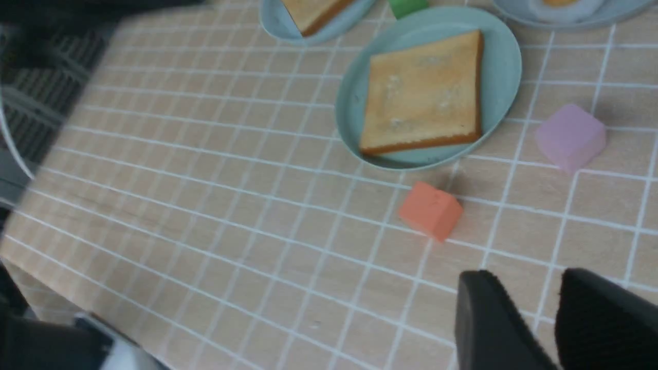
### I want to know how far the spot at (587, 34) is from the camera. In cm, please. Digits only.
41.8

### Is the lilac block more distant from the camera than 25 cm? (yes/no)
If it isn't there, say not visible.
yes

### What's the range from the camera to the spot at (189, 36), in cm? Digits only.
74.1

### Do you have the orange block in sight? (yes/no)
yes

